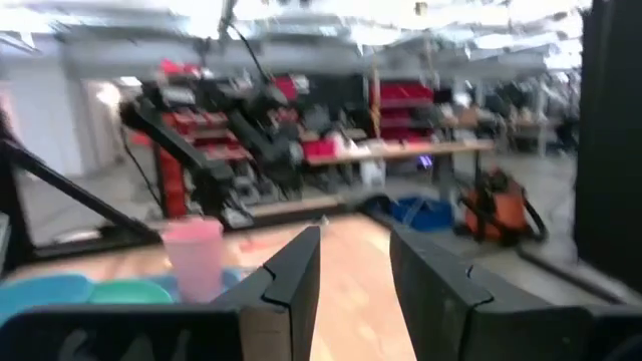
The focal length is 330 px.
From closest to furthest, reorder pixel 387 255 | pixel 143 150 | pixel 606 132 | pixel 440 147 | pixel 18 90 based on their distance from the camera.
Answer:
1. pixel 387 255
2. pixel 606 132
3. pixel 143 150
4. pixel 440 147
5. pixel 18 90

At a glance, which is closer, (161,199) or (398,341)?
(398,341)

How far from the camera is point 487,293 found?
0.203 ft

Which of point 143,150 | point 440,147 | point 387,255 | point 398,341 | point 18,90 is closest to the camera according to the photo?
point 398,341

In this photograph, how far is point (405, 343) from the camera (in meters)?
0.367

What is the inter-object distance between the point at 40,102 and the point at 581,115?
5.668 metres

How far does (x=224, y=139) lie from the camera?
7.578ft

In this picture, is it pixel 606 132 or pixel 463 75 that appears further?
pixel 463 75

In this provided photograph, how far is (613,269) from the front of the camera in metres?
1.900

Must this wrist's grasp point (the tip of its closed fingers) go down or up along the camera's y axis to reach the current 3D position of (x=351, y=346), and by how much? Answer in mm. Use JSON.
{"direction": "down", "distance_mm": 168}

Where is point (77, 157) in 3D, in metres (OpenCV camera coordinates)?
(-3.283, -0.327, 4.323)

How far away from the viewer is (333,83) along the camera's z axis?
418.3 centimetres

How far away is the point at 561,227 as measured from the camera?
2755 millimetres

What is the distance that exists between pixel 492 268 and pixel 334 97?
9.199ft

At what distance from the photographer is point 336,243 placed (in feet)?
2.168

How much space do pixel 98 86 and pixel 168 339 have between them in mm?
5286

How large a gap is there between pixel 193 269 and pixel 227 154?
196.2 cm

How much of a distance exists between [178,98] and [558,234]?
9.837 ft

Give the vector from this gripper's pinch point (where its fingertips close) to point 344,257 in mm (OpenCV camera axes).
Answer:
(30, 119, 487)

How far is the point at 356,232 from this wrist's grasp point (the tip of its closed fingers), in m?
0.613

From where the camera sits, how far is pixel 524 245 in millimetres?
2453

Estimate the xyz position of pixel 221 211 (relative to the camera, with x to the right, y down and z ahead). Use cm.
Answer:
(-22.9, 6.5, 73.6)

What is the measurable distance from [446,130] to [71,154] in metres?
4.837

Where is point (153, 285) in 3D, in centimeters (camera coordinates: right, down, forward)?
(-23.6, 14.5, 45.3)

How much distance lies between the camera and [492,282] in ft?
0.217

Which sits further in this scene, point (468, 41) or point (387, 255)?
point (468, 41)

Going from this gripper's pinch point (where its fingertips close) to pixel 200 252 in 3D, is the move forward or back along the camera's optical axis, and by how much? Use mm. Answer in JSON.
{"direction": "forward", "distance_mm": 330}
